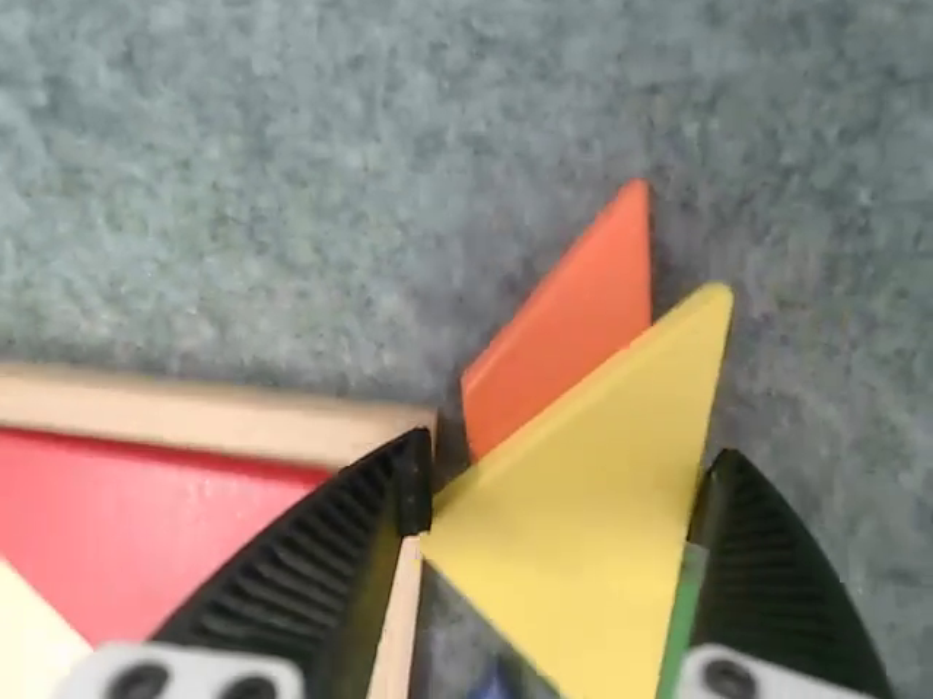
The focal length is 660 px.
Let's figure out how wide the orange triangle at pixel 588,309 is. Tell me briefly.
Edge to edge, the orange triangle at pixel 588,309 spans 0.7 in.
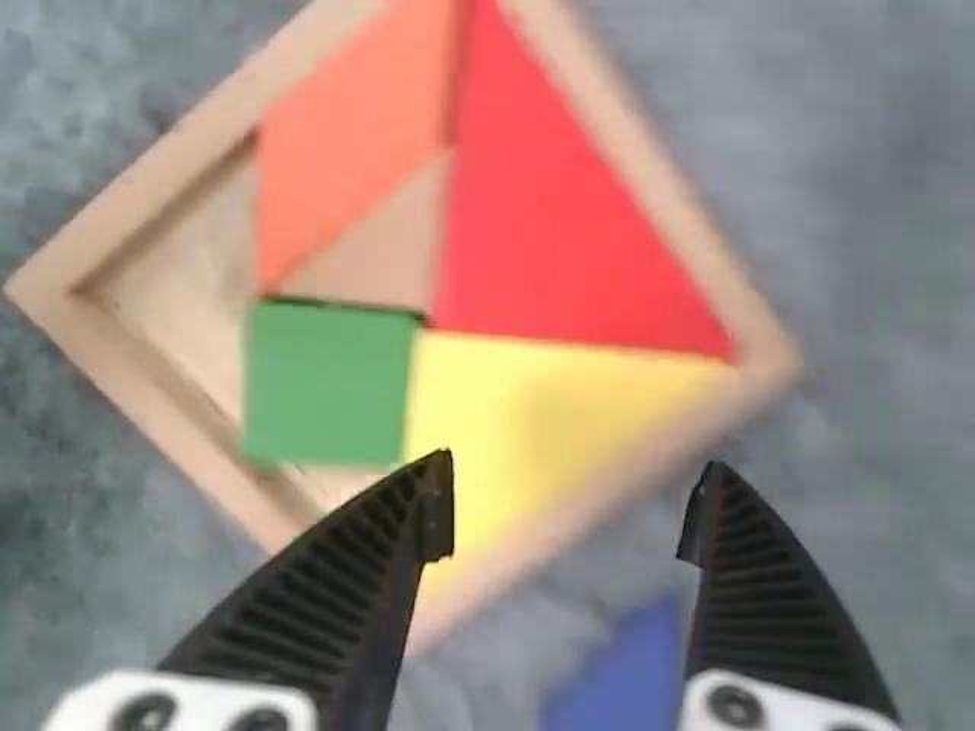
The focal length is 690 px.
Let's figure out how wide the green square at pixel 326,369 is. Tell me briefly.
Edge to edge, the green square at pixel 326,369 spans 1.4 in.
